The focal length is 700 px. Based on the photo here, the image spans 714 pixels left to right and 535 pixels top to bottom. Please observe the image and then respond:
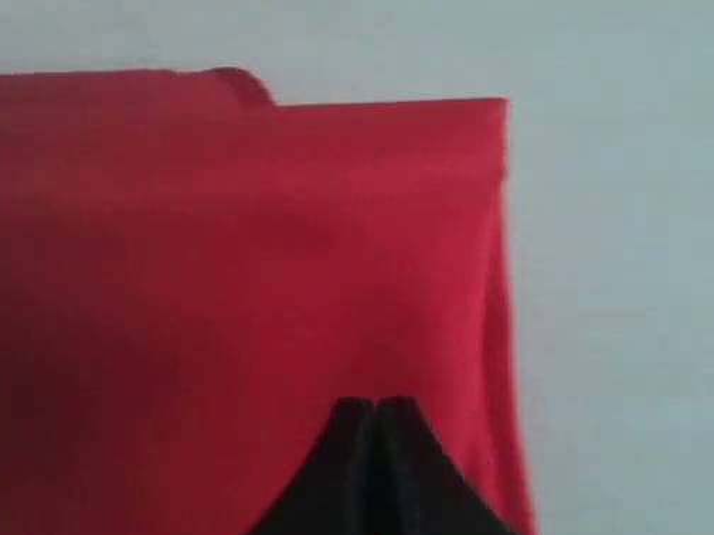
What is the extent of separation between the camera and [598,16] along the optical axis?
0.187 m

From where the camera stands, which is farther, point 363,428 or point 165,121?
point 165,121

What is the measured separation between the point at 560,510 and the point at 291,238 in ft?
0.335

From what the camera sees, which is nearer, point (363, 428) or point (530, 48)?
point (363, 428)

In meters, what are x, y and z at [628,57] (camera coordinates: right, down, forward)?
(0.073, -0.056, 0.186)

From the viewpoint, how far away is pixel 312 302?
183 millimetres

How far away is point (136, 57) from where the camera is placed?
19.6 centimetres

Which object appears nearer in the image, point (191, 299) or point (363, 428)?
point (363, 428)

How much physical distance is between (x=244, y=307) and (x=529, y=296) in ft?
0.250

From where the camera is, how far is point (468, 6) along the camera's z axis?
18.9cm

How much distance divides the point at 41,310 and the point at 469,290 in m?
0.111

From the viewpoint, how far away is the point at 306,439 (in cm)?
18.3

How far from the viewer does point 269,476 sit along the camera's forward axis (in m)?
0.183

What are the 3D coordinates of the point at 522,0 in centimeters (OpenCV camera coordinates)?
(4.5, -7.2, 18.8)

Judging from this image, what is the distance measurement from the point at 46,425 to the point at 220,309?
0.178ft

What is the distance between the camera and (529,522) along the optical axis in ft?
0.614

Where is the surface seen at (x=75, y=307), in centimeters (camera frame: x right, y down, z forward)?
(-7.3, 1.0, 18.4)

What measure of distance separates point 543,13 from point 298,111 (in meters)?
0.071

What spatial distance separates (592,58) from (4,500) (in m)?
0.194

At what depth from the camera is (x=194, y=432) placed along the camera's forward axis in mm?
184

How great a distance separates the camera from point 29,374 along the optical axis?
0.606 ft
